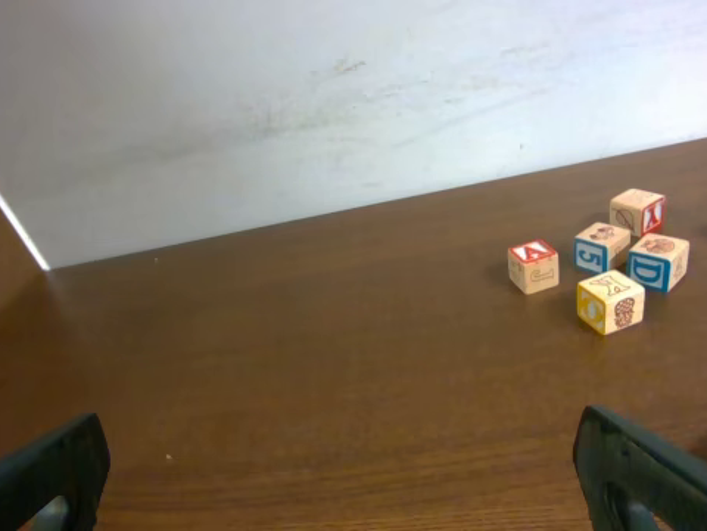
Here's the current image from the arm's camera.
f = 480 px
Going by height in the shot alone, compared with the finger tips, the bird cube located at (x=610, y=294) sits higher.
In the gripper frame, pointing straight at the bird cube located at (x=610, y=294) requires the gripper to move down.
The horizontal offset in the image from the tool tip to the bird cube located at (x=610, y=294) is 182 millimetres right.
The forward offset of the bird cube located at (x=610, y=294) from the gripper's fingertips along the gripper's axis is 213 millimetres.
